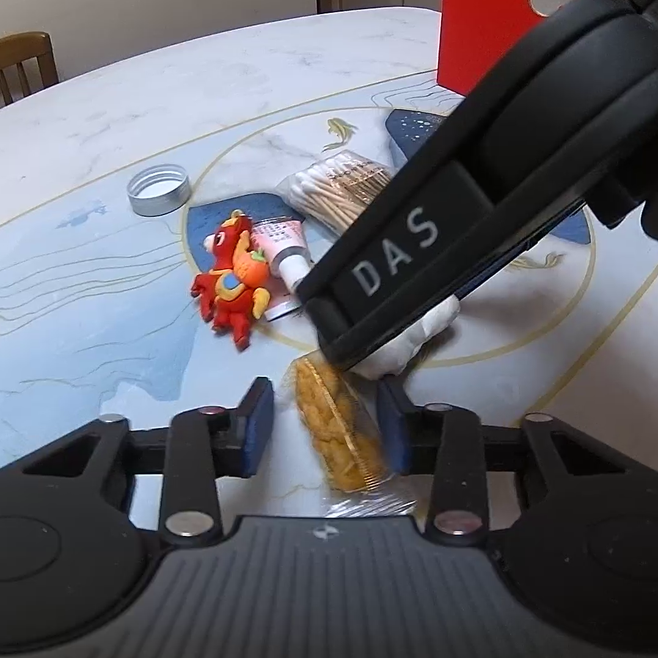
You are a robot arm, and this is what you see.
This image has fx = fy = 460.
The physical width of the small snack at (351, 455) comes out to 18 mm.
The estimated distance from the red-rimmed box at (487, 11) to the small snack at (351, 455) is 351 mm.
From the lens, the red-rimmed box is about 313 mm away.
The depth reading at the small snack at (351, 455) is 134 mm.
